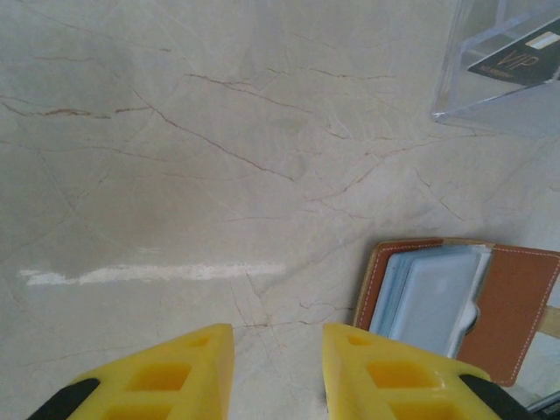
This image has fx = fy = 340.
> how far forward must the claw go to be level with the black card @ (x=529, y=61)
4.0 in
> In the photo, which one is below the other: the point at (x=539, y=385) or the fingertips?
the point at (x=539, y=385)
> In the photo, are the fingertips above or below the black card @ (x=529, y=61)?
below
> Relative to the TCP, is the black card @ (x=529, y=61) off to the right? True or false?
true
